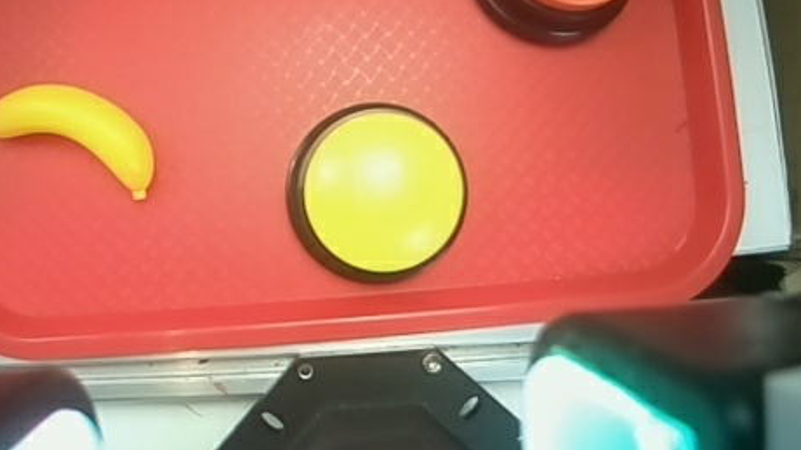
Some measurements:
If the yellow banana and the round pale-yellow domed push button at (377,186) were packed into a tray keeping their left-to-right order from the photo, which end would the round pale-yellow domed push button at (377,186) go in, left or right?

right

If a spotlight crossed the photo starting at the left edge, would it light the yellow banana before or after lighting the centre?

before

